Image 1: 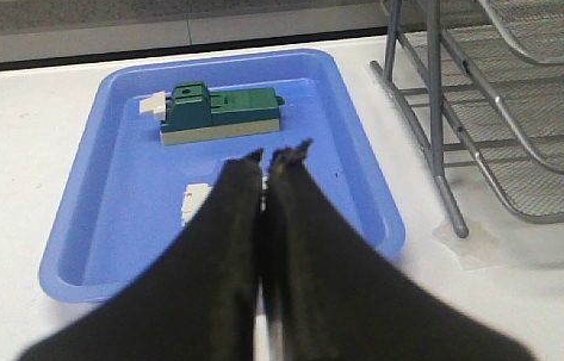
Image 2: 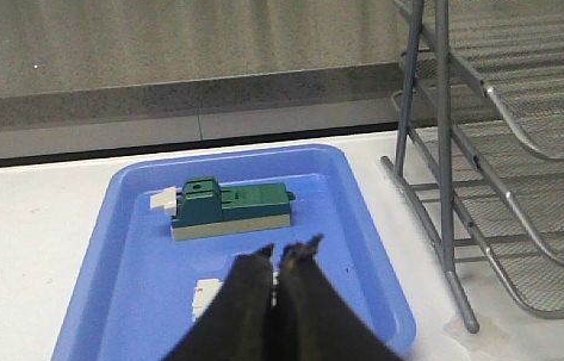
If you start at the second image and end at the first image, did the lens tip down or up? down
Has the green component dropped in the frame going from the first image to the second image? yes
